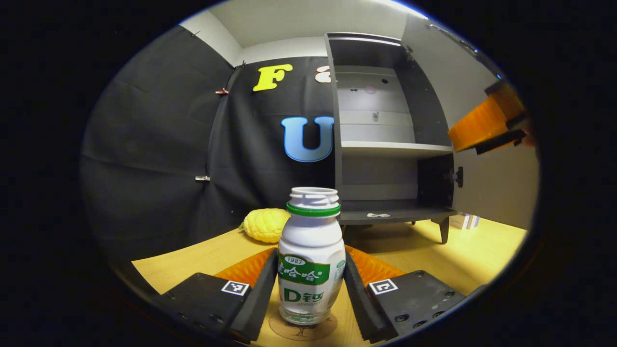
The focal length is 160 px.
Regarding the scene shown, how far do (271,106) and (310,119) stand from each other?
0.927 ft

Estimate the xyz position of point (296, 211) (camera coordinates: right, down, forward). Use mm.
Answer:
(-7, 28, 101)

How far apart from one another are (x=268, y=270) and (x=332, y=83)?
44.8 cm

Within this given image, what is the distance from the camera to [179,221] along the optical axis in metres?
0.65

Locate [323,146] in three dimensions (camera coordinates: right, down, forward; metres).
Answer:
(0.089, -0.178, 0.833)

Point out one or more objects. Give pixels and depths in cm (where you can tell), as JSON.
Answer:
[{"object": "round brown coaster", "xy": [302, 328]}, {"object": "white green-banded plastic bottle", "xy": [311, 255], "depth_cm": 9.1}]

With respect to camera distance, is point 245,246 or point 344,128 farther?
point 344,128

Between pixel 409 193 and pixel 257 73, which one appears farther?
pixel 257 73

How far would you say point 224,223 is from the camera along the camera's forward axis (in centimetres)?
88.5

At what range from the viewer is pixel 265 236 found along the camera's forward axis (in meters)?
0.50

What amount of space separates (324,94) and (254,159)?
2.101ft

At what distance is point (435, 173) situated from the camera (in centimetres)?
42.7

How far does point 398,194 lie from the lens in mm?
597

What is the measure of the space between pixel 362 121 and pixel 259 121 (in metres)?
0.62

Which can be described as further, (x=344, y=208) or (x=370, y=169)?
(x=370, y=169)

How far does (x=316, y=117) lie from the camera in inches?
33.45

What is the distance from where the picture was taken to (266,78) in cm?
91.3

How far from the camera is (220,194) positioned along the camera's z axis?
887mm
